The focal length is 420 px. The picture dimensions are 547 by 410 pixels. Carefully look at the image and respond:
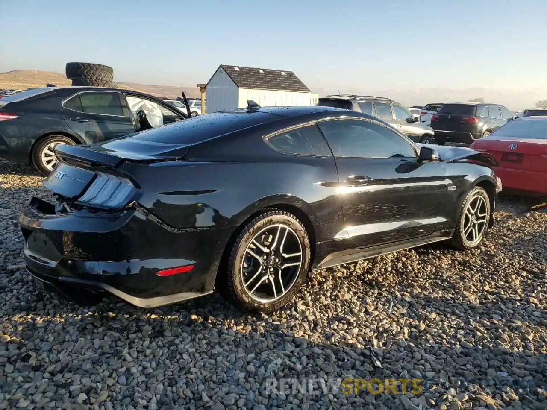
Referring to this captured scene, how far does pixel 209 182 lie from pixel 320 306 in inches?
52.5

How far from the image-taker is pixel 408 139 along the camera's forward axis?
13.4ft

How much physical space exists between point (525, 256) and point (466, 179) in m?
1.11

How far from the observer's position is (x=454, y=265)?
4234 mm

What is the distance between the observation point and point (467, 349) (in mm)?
2793

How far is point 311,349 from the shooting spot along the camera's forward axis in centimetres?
270

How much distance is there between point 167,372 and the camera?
95.6 inches

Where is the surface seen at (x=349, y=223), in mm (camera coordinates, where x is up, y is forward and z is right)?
(-145, 3389, 609)

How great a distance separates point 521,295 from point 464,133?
38.2 feet

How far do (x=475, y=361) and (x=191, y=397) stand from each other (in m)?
1.76

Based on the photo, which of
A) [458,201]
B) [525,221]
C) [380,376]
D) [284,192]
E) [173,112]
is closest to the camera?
[380,376]

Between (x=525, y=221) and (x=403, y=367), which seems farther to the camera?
(x=525, y=221)

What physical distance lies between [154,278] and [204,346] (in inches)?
21.6

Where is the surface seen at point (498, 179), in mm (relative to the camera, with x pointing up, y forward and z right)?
(303, 4973, 2632)

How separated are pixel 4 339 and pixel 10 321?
0.77ft

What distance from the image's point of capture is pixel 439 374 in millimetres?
2531

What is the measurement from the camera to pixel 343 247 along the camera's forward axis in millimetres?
3395

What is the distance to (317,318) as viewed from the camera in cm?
309

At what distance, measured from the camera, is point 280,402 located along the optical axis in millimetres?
2248

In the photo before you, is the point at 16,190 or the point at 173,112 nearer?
the point at 16,190

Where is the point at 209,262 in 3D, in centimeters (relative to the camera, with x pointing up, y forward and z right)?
(-37, 273, -41)

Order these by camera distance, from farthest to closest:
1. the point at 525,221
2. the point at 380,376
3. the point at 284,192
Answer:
1. the point at 525,221
2. the point at 284,192
3. the point at 380,376
